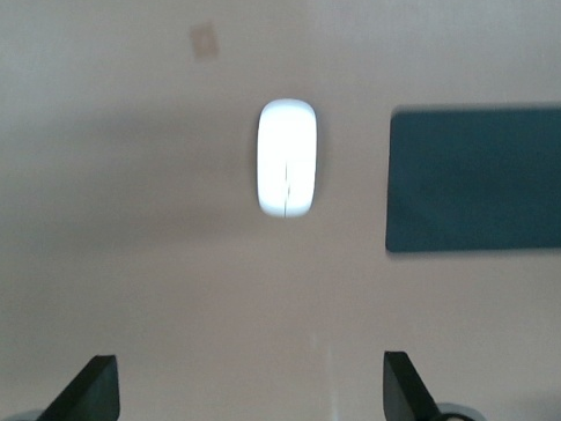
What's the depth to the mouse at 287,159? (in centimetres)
44.3 centimetres
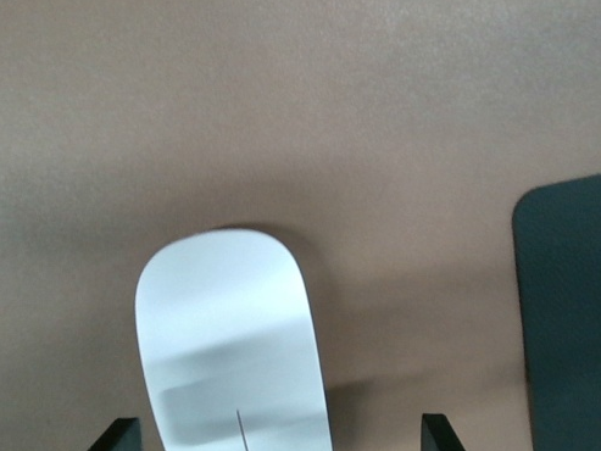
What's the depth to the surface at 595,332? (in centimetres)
17.5 centimetres
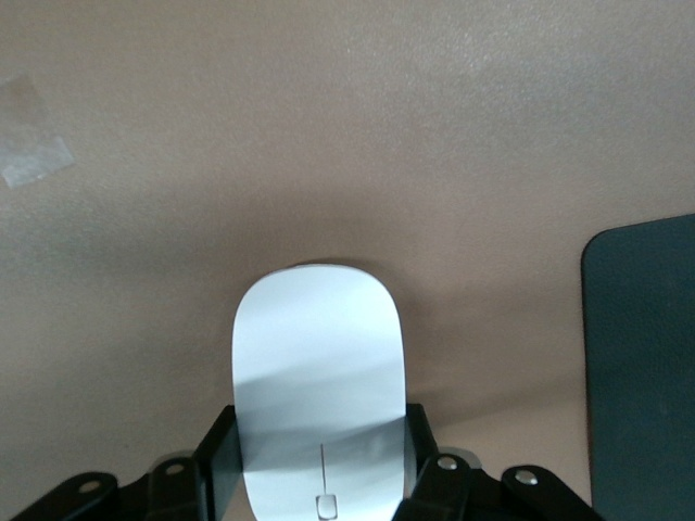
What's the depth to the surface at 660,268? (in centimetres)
15.7 centimetres
